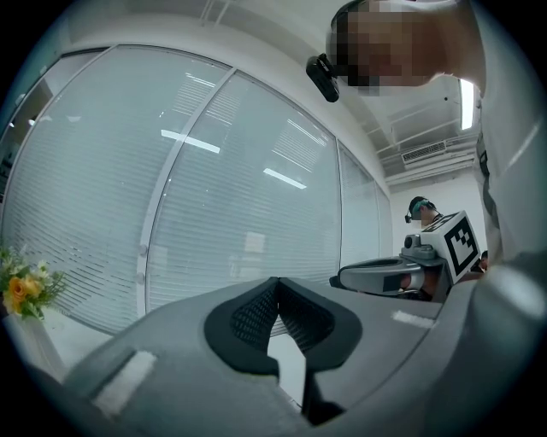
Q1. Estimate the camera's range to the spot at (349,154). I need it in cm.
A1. About 124.5 centimetres.

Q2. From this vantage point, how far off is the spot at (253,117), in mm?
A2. The spot at (253,117) sits about 627 millimetres away.

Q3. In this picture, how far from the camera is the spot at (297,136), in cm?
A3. Looks like 80.3 centimetres.

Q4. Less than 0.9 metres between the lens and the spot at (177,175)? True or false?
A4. True

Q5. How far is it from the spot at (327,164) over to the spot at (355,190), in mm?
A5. About 467 millimetres, straight-line.

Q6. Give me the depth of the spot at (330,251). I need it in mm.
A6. Depth: 821 millimetres.

